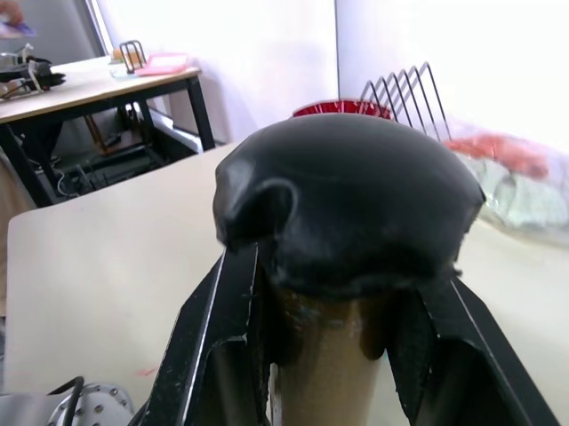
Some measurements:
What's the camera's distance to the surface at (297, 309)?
64mm.
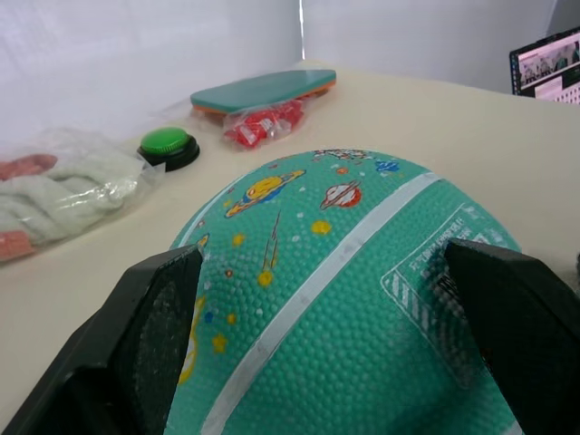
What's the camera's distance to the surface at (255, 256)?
104mm.
